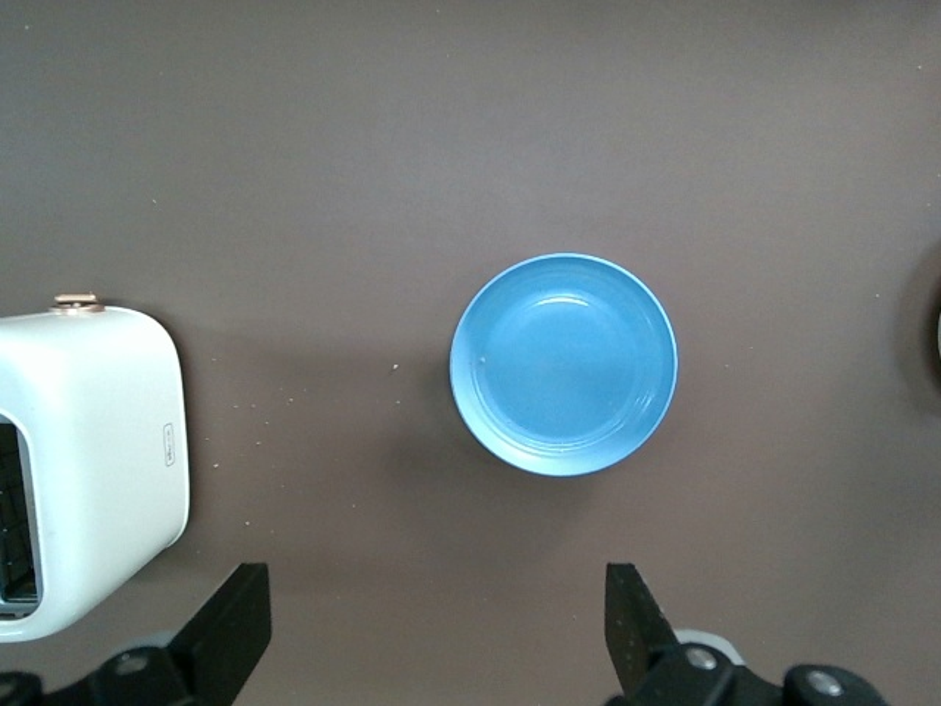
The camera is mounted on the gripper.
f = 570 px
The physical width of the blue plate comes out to 8in.
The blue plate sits 20in from the camera.
